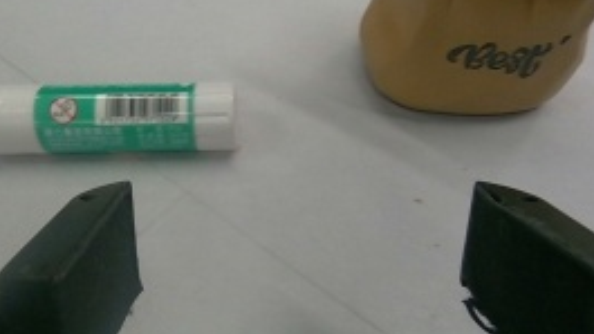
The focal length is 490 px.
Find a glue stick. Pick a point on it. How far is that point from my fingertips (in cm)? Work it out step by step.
Where the fingertips would meet: at (295, 214), depth ~ 11.2 cm
Glue stick: at (28, 119), depth ~ 17.2 cm
Forward = object depth - fingertip depth = 17.2 - 11.2 = 6.0 cm
Right of the fingertips ~ -9.0 cm
Down from the fingertips ~ -3.0 cm
Straight-line distance = sqrt(forward**2 + right**2 + down**2) = sqrt(6.0**2 + (-9.0)**2 + (-3.0)**2) = 11.2 cm
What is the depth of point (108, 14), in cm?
24.8
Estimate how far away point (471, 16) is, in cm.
16.1
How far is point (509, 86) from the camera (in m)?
0.18
